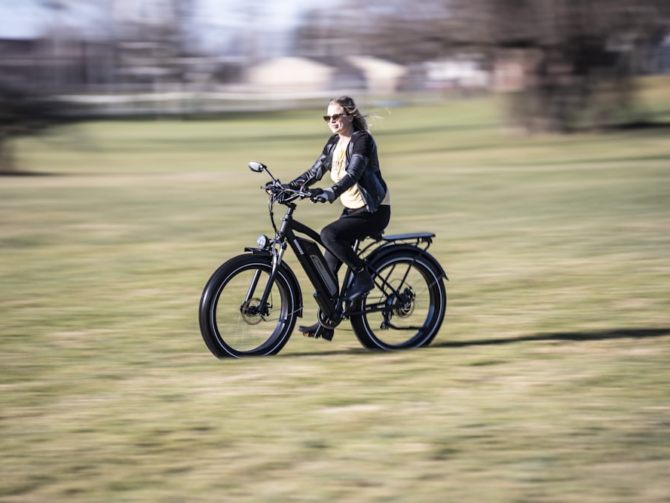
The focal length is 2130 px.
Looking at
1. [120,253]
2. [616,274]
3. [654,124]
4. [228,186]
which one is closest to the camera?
[616,274]

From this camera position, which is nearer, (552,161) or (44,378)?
(44,378)

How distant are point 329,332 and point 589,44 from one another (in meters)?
46.2

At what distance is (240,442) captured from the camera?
10.5m

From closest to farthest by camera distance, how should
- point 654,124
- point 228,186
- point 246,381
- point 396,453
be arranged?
point 396,453 < point 246,381 < point 228,186 < point 654,124

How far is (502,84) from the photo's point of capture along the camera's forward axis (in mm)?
64523

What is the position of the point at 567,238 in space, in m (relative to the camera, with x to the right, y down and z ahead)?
(2.77, -0.15, 25.29)

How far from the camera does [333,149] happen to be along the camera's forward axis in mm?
14094

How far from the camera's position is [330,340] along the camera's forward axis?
47.7 feet

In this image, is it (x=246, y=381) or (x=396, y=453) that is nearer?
(x=396, y=453)

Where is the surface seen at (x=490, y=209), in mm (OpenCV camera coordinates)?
(2290, -623, 31417)

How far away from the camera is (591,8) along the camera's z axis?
56624 millimetres

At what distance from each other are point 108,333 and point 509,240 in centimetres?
985

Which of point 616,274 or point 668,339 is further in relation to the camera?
point 616,274

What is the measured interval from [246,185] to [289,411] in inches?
1182

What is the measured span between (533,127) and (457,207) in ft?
108

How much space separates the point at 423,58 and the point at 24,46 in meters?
12.6

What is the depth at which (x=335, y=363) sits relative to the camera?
13945 millimetres

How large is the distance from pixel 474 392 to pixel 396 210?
20.1 metres

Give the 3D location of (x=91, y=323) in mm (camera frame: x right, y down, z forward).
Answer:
(-1949, 573, 17038)

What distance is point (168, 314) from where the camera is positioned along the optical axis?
1771cm

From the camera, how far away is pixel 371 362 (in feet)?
45.9

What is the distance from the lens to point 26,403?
39.9ft
